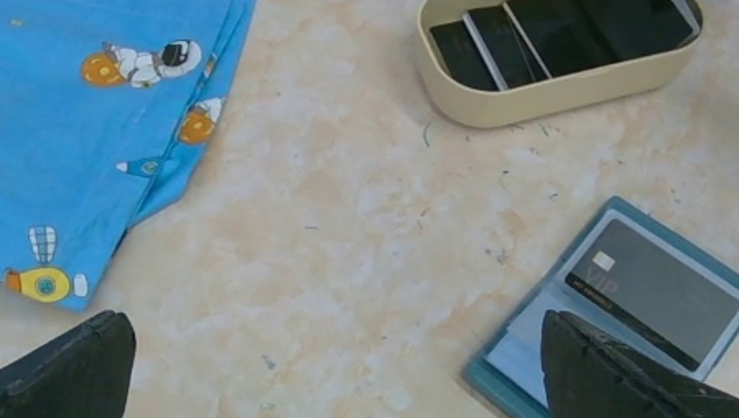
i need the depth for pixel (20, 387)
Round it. Somewhere near 10 centimeters.
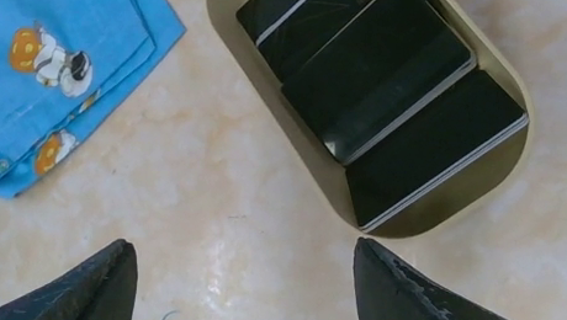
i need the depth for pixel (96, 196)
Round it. Somewhere near 38 centimeters.
